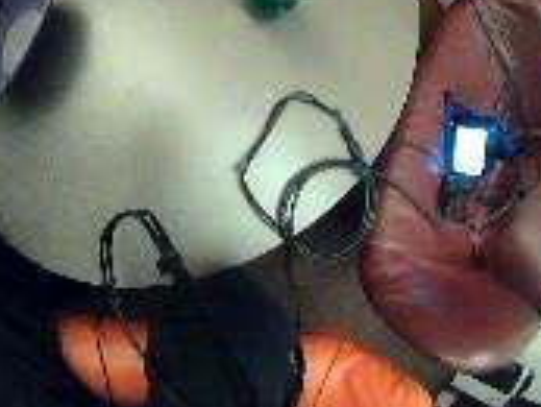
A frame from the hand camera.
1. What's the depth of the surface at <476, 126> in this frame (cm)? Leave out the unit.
31.5
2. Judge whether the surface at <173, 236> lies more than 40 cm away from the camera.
no
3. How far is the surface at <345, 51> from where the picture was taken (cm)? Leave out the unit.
29.2
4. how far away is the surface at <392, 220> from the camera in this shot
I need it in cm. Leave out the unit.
34.8
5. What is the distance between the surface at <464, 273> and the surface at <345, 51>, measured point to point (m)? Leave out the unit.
0.472
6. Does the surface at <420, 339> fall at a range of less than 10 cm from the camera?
no
